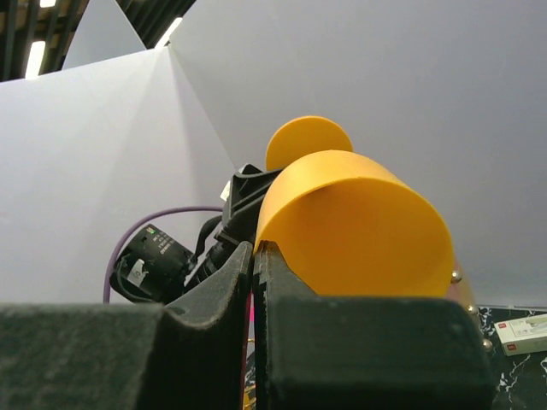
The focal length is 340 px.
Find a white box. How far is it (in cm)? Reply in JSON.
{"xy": [523, 335], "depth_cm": 60.8}
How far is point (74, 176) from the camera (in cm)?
82.1
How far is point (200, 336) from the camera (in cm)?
4.4
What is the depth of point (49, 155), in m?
0.79
